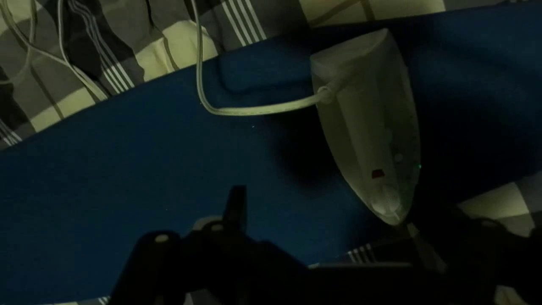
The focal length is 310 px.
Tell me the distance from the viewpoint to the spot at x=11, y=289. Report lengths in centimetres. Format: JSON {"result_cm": 67.2}
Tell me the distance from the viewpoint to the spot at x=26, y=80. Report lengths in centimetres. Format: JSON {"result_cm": 56.1}
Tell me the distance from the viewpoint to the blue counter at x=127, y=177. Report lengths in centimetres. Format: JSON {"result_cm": 52.0}
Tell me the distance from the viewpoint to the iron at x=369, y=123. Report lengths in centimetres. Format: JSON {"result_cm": 28.3}
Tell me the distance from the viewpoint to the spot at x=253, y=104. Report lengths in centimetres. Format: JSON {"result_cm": 43.8}
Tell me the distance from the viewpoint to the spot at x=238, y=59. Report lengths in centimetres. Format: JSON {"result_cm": 42.7}
